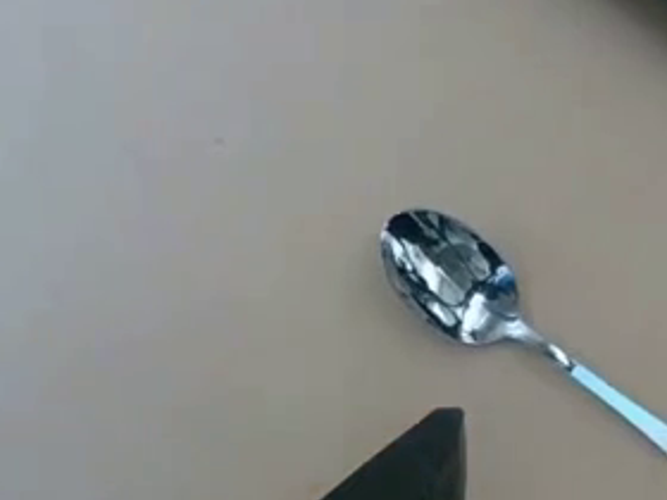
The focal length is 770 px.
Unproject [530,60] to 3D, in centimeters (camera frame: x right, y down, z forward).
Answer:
(7.5, -7.3, 29.2)

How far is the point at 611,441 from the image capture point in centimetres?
25.9

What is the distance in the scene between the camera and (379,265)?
0.916ft

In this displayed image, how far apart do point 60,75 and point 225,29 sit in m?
0.059

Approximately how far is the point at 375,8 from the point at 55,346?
0.543 feet

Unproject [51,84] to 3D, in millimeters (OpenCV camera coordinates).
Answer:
(-96, -57, 303)

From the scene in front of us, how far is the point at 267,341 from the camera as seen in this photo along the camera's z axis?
0.276 meters

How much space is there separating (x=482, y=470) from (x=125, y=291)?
13.7 centimetres

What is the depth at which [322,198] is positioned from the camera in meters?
0.286

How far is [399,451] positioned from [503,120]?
0.721 ft

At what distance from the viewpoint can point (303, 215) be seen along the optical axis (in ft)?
0.936

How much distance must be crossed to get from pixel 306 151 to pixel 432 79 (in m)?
0.054

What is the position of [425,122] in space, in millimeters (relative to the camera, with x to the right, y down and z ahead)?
(35, -47, 290)

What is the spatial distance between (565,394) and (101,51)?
0.679ft

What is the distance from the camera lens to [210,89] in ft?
0.984

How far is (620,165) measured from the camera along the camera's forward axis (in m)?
0.281

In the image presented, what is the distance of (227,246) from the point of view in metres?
0.285

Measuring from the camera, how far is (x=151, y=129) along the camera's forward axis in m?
0.297
